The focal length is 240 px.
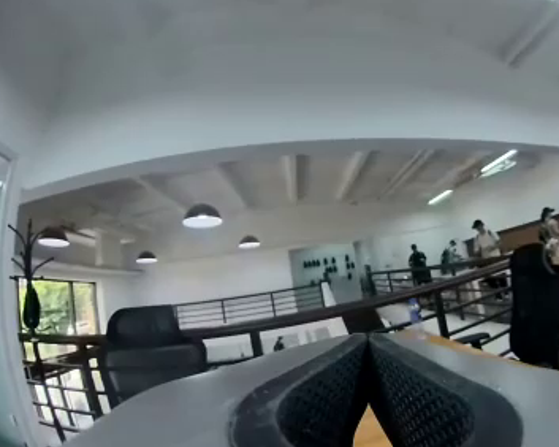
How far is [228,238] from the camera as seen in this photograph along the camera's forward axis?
23.127ft

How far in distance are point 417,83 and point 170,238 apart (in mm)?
7161

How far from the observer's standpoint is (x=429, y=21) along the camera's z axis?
179.8cm

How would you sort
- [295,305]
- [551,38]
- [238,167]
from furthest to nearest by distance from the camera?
[295,305] → [238,167] → [551,38]

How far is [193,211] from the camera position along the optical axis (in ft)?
10.818

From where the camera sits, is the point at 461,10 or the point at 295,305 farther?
the point at 295,305

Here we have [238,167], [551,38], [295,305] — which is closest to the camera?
[551,38]

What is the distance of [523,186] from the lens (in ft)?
12.215

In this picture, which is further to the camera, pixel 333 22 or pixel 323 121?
pixel 333 22

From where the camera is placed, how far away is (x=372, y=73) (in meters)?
1.816

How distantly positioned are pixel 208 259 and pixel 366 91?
6259mm

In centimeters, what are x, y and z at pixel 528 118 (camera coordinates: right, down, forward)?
(271.7, -125.3, 161.8)

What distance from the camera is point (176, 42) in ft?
6.712

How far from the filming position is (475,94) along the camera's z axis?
5.636 ft

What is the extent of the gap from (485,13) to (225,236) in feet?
23.669

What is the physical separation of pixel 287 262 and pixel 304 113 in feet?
17.884

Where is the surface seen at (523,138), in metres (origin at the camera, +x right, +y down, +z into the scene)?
(2.464, -0.922, 1.565)

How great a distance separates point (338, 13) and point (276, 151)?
5.759 ft

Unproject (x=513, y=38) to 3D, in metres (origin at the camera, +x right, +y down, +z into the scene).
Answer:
(2.700, -2.410, 1.561)

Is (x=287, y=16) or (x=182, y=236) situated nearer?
(x=287, y=16)

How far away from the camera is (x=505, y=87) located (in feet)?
5.655

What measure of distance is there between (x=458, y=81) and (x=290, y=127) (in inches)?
73.01

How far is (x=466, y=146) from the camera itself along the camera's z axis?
1.703 m
